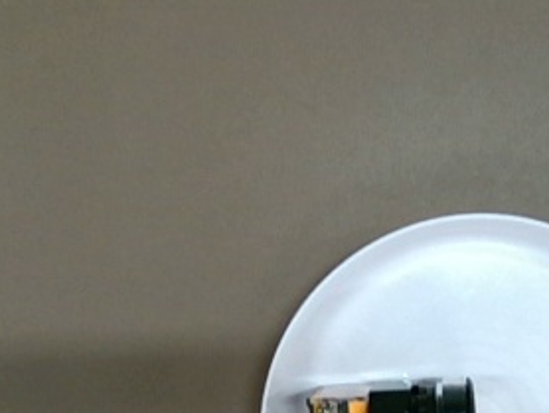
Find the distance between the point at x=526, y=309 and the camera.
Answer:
I'd estimate 32.3 cm.
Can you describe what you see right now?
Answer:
I see part of a round white plate on a plain brownish-grey surface, with a small black object with orange and pale parts lying on it at the bottom edge of the view.
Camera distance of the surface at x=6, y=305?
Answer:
34.5 cm, roughly.
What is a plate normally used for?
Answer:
A plate is normally used for holding and serving food.
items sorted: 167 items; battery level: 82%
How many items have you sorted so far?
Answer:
I have sorted 167 items so far.
